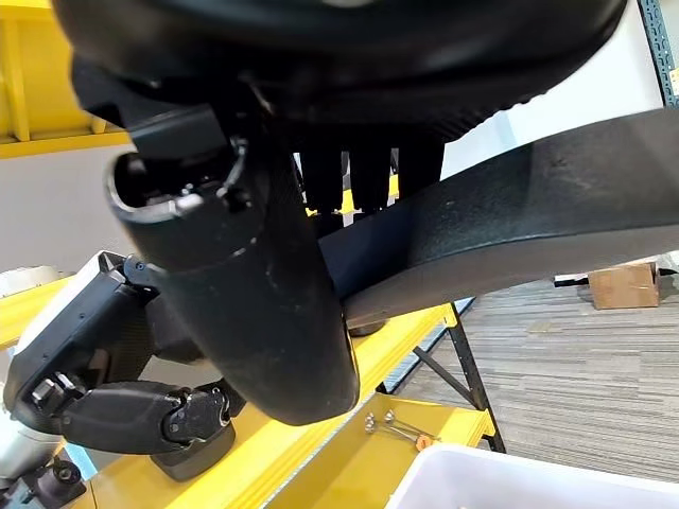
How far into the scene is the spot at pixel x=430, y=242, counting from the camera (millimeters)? Approx. 74 millimeters.
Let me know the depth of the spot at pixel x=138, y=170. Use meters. Approx. 0.055 meters.
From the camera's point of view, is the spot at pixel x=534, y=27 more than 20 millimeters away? Yep.
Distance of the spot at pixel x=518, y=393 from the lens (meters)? Approx. 1.360 meters.
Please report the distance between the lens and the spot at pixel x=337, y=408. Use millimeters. Approx. 89 millimeters.
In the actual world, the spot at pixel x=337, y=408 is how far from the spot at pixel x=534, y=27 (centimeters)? Approx. 9.1 centimeters.
